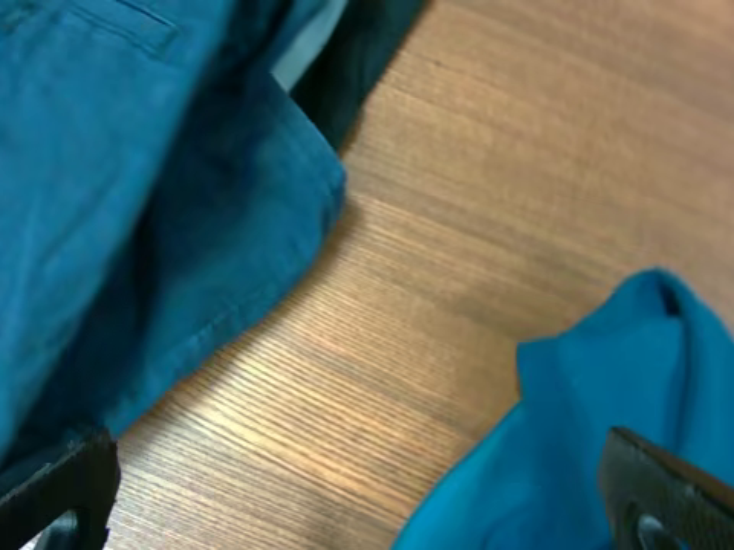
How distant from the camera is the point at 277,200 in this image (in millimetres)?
216

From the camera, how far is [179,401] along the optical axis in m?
0.220

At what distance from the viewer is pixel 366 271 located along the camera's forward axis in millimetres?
247

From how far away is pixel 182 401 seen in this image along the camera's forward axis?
0.721 feet

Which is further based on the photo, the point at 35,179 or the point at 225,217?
the point at 225,217

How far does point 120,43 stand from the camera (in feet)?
0.584

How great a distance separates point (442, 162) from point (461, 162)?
10 millimetres

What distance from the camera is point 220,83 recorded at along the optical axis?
0.656ft

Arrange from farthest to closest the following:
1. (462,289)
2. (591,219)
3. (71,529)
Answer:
1. (591,219)
2. (462,289)
3. (71,529)

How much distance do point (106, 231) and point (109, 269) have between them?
0.013 metres

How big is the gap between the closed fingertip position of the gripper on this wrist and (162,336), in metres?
0.128

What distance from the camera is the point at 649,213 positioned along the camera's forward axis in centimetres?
27.8

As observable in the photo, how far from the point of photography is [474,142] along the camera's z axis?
0.276 m

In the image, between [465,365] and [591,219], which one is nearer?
[465,365]

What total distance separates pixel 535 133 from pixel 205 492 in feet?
0.822

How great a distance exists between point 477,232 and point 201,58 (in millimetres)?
156

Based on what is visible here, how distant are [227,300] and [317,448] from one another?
0.078m

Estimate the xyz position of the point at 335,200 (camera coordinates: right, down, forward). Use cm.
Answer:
(-1.4, -3.3, 22.2)

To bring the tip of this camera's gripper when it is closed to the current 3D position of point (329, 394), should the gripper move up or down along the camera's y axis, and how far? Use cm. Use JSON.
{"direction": "down", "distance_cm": 2.1}

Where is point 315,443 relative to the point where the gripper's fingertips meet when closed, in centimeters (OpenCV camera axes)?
(-2.1, 4.2, 12.7)

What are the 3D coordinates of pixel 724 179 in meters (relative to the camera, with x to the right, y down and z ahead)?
(0.210, -0.056, 0.291)

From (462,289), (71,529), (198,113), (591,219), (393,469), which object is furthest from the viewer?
(591,219)

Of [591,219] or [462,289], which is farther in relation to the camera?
[591,219]

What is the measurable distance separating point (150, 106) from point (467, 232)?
0.160m

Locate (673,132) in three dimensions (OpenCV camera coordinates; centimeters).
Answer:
(18.3, -8.5, 29.5)

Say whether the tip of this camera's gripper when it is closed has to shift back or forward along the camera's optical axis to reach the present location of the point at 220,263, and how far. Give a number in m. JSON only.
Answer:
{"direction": "forward", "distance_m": 0.109}

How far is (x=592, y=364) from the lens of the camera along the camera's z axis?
0.650 ft
